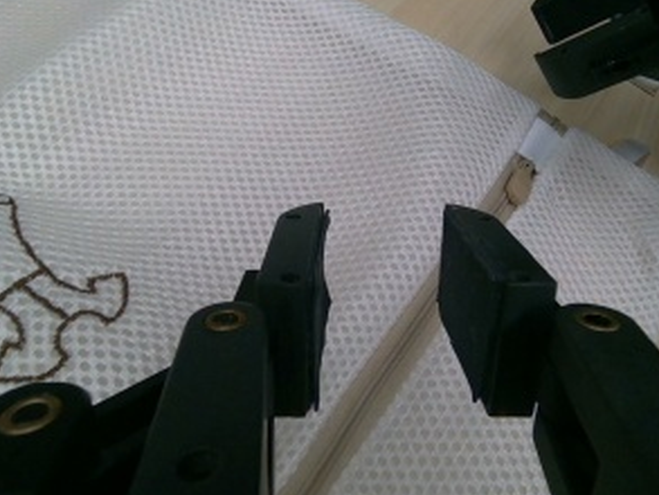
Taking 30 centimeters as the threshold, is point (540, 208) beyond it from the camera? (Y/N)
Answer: N
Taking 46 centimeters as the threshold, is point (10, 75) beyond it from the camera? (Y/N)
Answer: N
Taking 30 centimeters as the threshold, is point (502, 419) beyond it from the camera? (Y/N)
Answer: N
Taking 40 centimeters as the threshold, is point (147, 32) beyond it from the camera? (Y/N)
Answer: N
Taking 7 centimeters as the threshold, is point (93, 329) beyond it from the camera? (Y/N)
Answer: Y
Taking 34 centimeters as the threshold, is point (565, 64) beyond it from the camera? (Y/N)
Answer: N
